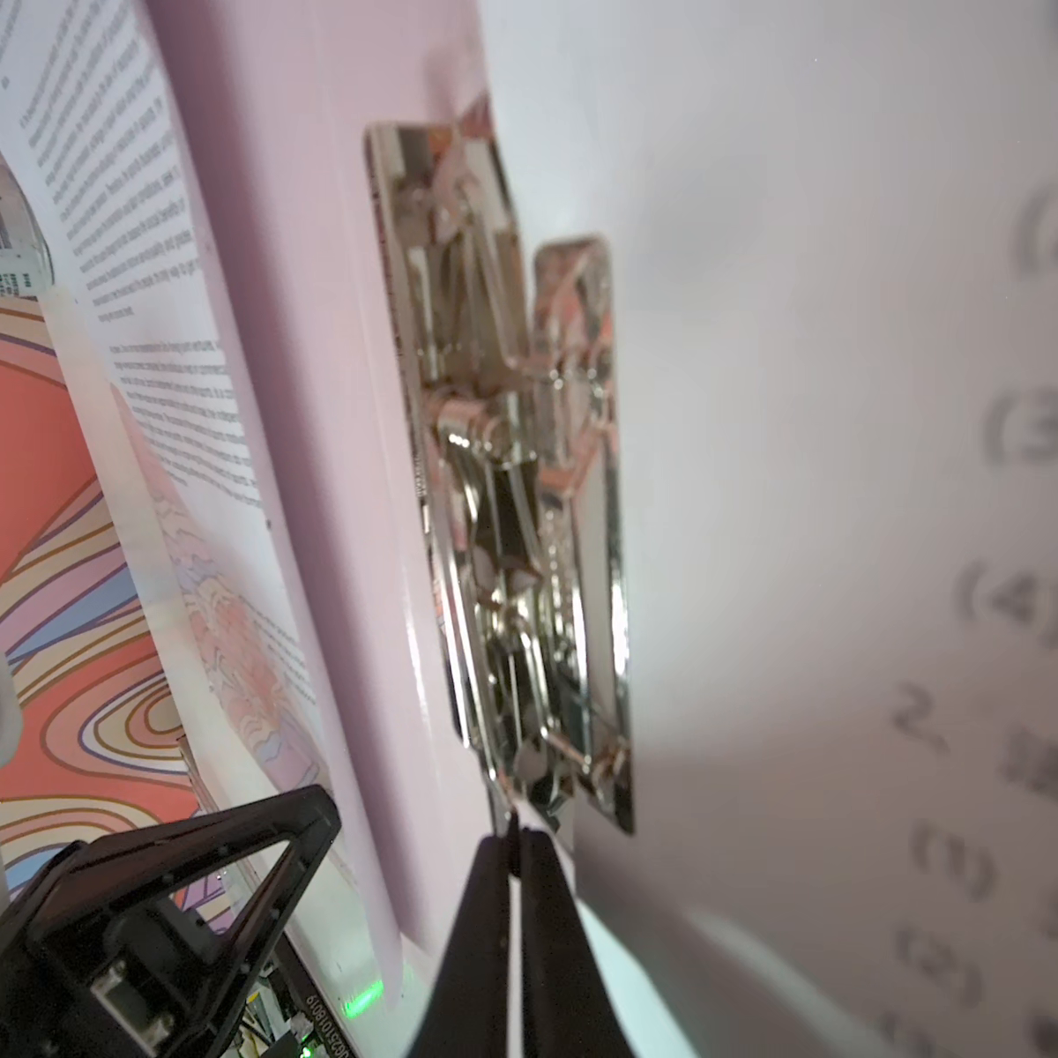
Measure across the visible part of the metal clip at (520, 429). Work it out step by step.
Actual size: about 8.2 cm
Endpoints: (477, 136), (573, 792)
Size in the image = sqrt((573 - 477)^2 + (792 - 136)^2) = 663 px
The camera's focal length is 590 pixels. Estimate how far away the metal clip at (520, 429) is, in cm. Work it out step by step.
Depth = focal length * actual size / size in the image = 590 * 8.2 / 663 = 7.3 cm
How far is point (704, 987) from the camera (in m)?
0.082
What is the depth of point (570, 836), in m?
0.096
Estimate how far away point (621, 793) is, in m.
0.082
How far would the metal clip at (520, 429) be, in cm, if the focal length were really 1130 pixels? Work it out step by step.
Depth = focal length * actual size / size in the image = 1130 * 8.2 / 663 = 14.0 cm
